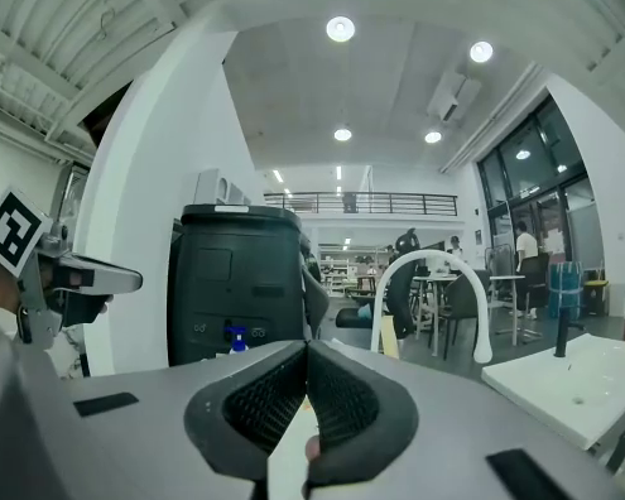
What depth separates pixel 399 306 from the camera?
126.0cm

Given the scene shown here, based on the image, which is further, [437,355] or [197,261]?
[437,355]

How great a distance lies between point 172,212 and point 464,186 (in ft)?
24.656

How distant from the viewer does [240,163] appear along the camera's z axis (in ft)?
10.749

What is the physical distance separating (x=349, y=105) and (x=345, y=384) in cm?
590.6

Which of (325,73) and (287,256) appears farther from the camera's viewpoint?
(325,73)

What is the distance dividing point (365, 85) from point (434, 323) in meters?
5.135

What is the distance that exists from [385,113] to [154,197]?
5931 mm

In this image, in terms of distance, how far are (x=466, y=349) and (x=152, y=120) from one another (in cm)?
285.3

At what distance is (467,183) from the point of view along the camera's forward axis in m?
5.065

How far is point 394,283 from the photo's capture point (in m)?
1.420

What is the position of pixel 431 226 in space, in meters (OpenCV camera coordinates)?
(3.925, -0.767, 5.734)

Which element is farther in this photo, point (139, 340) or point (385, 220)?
point (385, 220)

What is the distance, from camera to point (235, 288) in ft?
2.255

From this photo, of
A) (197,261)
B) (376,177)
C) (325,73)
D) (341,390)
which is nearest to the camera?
(341,390)

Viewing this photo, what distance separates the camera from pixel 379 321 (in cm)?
37.7

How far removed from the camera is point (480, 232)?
15.208 ft

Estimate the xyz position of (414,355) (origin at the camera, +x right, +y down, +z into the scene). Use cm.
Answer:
(101.1, 103.6, 162.0)

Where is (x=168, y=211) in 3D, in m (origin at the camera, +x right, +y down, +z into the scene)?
(-0.555, -0.149, 0.622)

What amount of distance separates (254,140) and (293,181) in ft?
6.388

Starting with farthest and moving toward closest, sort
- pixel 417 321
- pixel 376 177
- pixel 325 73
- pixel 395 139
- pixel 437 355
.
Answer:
pixel 376 177 → pixel 395 139 → pixel 325 73 → pixel 417 321 → pixel 437 355

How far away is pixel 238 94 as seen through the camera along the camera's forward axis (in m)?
3.990

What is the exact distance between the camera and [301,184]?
6.705m
